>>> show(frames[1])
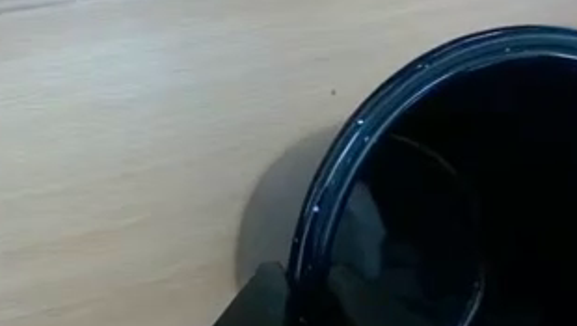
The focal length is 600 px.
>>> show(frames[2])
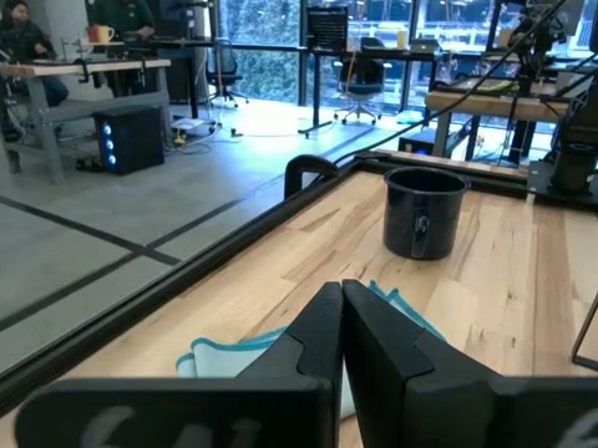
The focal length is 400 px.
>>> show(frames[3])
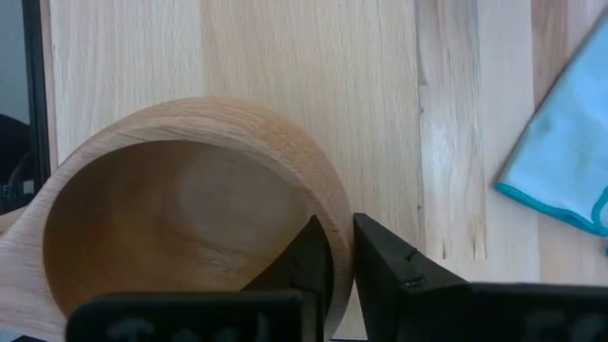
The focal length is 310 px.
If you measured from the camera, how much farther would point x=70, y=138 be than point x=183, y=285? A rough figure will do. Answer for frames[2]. 2780 mm
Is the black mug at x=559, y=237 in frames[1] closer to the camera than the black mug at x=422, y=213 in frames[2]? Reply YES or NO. YES
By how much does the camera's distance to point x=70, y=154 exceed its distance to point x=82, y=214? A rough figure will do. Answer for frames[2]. 905 mm
